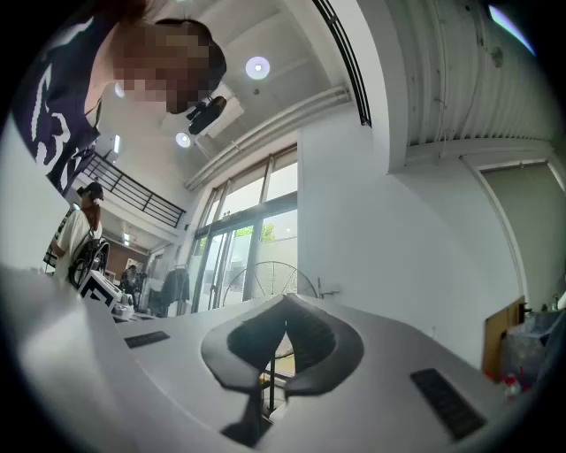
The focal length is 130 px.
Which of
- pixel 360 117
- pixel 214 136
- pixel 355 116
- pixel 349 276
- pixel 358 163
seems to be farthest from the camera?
pixel 214 136

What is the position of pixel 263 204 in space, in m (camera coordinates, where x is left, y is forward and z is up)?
(0.421, 2.690, 0.459)

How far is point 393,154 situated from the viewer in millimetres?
1197

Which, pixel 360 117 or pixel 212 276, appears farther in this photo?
pixel 212 276

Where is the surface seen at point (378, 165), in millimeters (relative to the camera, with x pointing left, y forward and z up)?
(-1247, 1466, 814)

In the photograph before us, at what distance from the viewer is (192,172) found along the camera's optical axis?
196.14 inches

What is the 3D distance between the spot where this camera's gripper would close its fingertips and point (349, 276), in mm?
1280

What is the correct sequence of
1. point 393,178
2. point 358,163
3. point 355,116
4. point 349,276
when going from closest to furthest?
point 349,276 → point 393,178 → point 358,163 → point 355,116

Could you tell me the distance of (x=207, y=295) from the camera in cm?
262.2

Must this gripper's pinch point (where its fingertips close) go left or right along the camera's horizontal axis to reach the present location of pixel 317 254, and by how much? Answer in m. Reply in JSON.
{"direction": "right", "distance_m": 0.358}

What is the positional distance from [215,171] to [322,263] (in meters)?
5.017

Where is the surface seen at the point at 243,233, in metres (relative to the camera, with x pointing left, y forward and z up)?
(0.889, 2.836, -0.126)

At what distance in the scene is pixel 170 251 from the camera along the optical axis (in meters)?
4.046

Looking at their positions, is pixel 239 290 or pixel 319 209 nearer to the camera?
pixel 319 209

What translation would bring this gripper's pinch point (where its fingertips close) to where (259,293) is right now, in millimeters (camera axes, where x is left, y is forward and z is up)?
(388, 1866, -989)

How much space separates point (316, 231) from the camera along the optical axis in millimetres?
1541

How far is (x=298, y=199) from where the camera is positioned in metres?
1.912

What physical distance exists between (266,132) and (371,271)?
3.980m

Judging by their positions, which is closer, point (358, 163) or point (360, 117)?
point (358, 163)

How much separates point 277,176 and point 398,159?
2513 millimetres

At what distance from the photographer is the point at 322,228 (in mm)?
1519

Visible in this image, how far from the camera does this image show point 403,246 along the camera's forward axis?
3.278 ft

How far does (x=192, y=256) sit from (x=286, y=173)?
3750 millimetres

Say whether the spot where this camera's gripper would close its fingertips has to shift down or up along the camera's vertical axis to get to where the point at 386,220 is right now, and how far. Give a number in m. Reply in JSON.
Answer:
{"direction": "up", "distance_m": 0.121}

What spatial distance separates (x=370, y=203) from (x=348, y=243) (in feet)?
1.744

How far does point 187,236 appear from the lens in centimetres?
381.4

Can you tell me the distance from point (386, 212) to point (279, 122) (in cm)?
348.6
